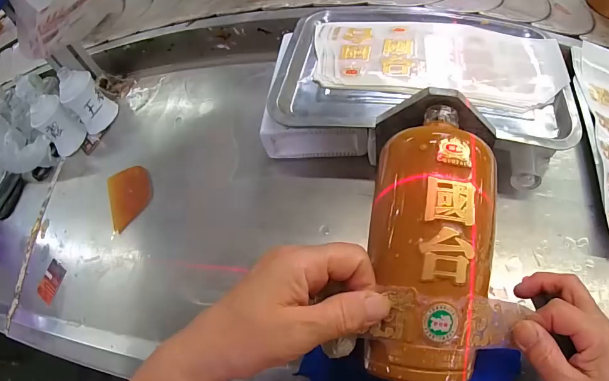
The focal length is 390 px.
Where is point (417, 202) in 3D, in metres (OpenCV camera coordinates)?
(0.065, 0.006, 0.219)

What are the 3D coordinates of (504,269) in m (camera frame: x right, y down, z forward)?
(0.181, 0.067, 0.314)

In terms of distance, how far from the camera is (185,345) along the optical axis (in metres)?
0.20

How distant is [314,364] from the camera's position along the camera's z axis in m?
0.29

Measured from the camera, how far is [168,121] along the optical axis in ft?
1.59

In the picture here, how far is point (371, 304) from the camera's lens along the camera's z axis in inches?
8.09

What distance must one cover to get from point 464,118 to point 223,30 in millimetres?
379

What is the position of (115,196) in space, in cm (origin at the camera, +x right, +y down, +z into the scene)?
(-23.2, -0.5, 43.8)

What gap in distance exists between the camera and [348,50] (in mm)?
409

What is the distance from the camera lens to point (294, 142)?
1.293 feet

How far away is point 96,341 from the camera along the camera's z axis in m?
0.35

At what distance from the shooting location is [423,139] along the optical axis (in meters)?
0.26

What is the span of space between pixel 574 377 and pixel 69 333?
1.593 ft

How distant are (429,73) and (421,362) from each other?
0.29 metres

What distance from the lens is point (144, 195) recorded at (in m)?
0.43

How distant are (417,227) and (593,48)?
0.42m

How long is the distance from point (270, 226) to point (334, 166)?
92 mm

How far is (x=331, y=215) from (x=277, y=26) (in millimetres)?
301
